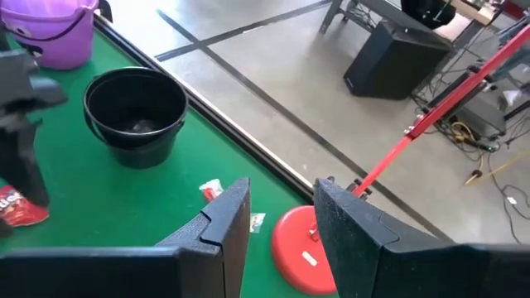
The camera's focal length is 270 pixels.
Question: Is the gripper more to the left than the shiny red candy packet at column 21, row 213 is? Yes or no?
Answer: no

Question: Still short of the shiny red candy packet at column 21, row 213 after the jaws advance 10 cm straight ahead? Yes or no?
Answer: yes

